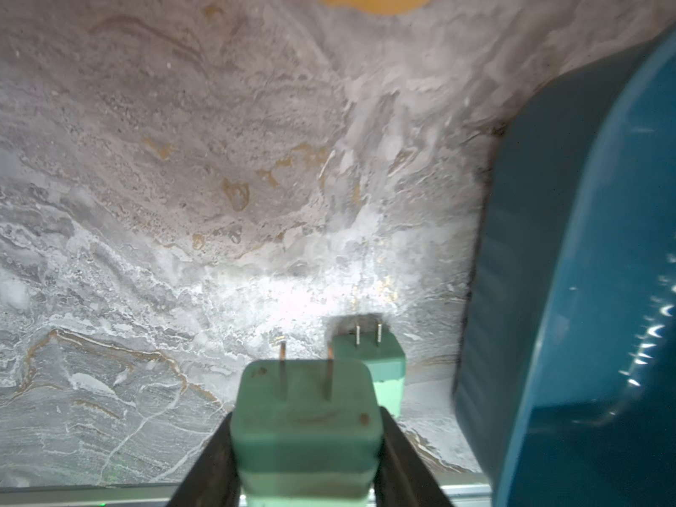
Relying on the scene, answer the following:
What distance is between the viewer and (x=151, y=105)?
12.6cm

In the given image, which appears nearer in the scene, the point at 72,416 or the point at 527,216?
the point at 527,216

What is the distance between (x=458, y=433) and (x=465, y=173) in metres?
0.182

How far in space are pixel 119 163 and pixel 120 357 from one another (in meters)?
0.111

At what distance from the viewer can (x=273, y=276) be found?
0.533 ft

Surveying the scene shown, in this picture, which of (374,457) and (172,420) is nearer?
(374,457)

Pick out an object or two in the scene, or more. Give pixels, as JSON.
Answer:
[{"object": "mint green plug", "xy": [303, 395]}]

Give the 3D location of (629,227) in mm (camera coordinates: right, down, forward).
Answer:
(169, -14, 187)

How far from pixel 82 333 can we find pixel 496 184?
0.807 feet

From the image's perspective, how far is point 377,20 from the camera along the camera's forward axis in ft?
0.435

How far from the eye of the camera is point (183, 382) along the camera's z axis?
0.175m

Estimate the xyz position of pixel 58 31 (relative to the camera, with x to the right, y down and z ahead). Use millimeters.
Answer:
(-121, -91, 111)

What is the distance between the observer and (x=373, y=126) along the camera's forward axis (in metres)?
0.146

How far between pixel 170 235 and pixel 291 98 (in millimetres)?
92

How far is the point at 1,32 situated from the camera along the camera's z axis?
0.353 feet

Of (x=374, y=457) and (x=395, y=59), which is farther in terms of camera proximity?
(x=395, y=59)

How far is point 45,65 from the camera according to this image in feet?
0.373

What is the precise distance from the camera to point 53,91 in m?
0.117
